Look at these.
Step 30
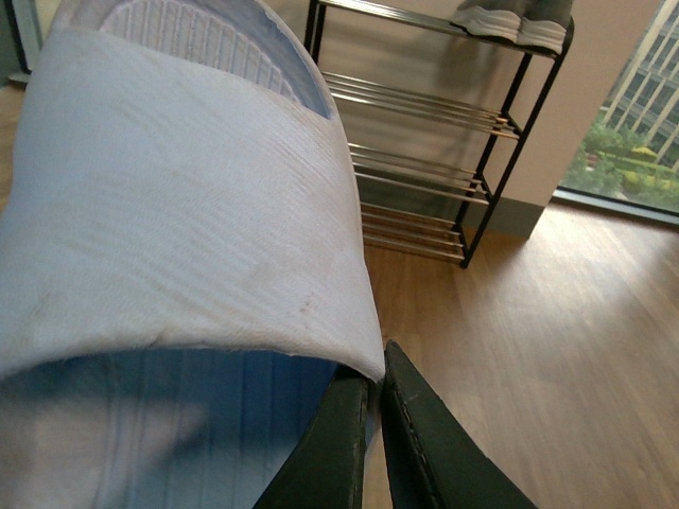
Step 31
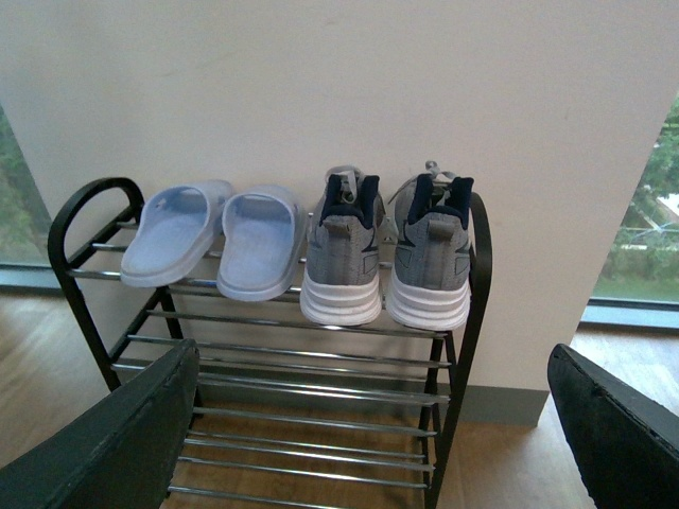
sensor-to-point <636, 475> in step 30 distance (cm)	68
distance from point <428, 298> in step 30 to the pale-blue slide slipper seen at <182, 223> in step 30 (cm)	88
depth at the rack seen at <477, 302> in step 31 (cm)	40
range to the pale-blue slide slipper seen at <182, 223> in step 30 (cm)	7
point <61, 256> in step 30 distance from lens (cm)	7
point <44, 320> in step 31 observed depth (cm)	119
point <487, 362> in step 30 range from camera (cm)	80
